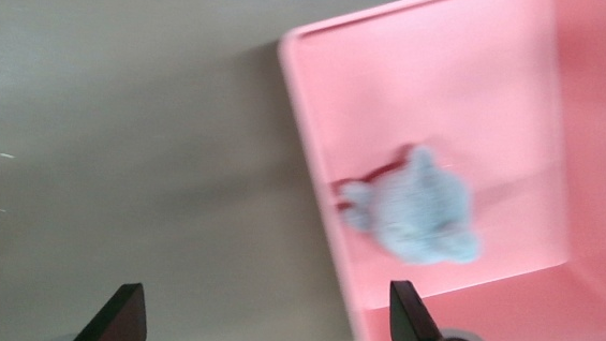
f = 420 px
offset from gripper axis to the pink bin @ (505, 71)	19.9 cm right, 9.5 cm up.
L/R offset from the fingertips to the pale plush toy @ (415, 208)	11.2 cm right.
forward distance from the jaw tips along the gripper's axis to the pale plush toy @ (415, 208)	17.8 cm.
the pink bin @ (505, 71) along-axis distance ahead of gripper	21.2 cm.
